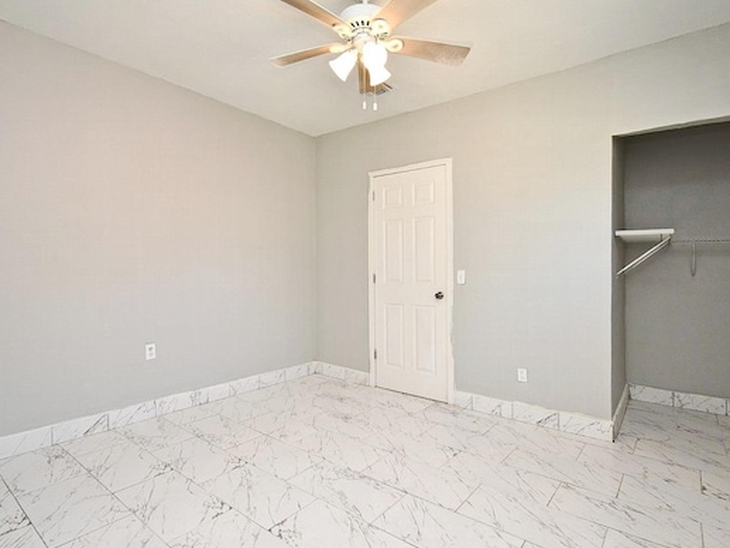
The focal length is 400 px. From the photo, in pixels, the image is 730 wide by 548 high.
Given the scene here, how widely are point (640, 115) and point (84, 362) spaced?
14.2 ft

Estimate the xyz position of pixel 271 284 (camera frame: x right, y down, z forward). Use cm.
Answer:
(-100, 11, 422)

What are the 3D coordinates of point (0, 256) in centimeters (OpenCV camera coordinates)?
(-232, -11, 244)

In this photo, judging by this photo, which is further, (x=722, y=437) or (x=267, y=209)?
(x=267, y=209)

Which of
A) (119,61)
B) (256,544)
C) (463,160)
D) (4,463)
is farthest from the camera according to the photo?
(463,160)

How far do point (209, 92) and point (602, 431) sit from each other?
4.20 metres

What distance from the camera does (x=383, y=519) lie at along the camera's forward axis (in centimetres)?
197

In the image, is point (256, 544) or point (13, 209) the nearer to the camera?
point (256, 544)

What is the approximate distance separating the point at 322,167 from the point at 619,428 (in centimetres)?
379

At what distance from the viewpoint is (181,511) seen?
1980 millimetres

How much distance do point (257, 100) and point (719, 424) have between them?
4.74 metres

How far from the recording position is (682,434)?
3.05 metres

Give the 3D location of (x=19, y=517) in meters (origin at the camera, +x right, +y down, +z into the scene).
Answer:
(-1.70, 1.20, 1.89)

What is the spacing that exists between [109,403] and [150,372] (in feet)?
1.16

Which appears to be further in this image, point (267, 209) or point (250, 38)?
point (267, 209)

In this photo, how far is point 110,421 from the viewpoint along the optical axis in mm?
2934

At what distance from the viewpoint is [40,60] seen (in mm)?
2581

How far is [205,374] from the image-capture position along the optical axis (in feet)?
11.8

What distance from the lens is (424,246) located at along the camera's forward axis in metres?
3.85

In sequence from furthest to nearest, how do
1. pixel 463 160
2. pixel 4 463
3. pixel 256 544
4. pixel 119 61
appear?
pixel 463 160 → pixel 119 61 → pixel 4 463 → pixel 256 544

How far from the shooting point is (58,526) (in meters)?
1.84

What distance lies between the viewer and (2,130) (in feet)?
8.01

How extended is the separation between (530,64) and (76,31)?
3177 millimetres
